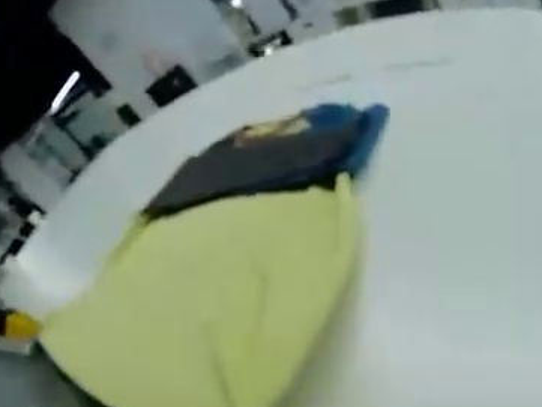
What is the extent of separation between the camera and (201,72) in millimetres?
2793

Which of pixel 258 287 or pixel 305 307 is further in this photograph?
pixel 258 287

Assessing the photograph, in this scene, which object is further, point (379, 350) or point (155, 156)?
point (155, 156)

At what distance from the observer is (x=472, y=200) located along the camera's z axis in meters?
0.210

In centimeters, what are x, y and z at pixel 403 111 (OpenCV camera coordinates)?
(16.1, -12.1, 35.6)

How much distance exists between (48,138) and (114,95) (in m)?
2.621

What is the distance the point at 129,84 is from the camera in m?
2.962

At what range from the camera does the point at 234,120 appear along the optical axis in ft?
2.118

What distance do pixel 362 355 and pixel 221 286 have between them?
11.4 cm

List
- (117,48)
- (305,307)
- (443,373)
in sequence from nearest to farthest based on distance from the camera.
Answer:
(443,373), (305,307), (117,48)

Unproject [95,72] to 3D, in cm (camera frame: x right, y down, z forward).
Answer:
(-185.1, -161.5, 295.8)

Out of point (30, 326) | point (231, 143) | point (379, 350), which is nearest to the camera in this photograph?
point (379, 350)

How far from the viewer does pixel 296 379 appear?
0.540 ft

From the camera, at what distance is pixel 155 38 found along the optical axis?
2.542 m

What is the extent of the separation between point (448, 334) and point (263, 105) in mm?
565

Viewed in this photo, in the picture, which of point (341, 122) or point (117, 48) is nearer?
point (341, 122)

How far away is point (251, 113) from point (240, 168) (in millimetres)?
290

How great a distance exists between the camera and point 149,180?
642 mm

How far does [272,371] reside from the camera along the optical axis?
15.2 cm

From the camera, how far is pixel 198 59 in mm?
2772

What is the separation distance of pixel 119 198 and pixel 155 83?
2.356 metres

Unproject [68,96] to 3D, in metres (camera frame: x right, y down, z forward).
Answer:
(-3.228, -2.047, 4.328)

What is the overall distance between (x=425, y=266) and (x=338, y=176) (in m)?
0.125
